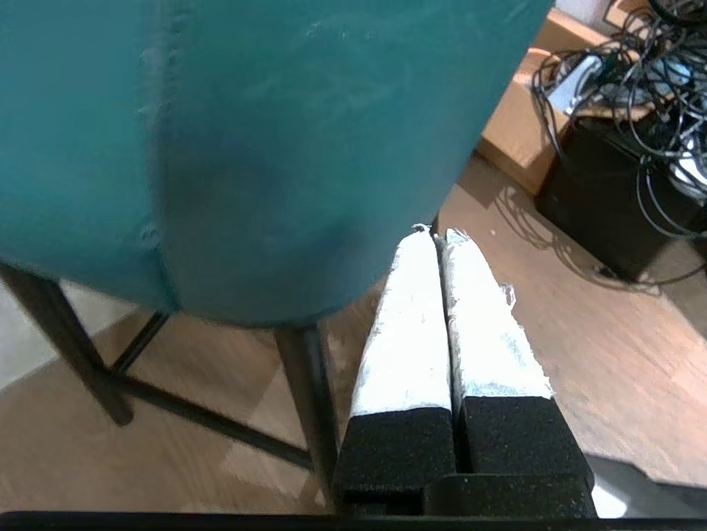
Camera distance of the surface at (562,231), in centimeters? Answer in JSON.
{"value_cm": 97.7}
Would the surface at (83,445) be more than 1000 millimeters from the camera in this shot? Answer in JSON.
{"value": false}
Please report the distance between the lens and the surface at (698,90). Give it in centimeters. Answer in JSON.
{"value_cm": 67.5}
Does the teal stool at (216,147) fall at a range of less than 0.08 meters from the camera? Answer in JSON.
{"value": false}
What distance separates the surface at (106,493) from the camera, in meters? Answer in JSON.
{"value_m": 0.703}
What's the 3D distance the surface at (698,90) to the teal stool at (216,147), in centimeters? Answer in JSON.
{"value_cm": 79.7}
